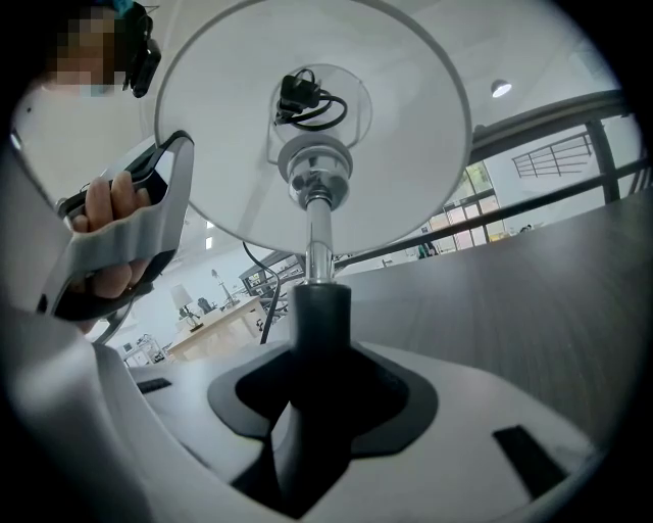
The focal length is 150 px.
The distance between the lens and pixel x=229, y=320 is 1159 mm.
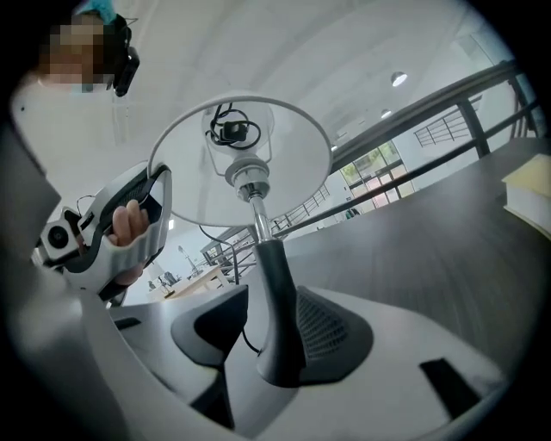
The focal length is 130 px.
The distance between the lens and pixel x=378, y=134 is 386 mm.
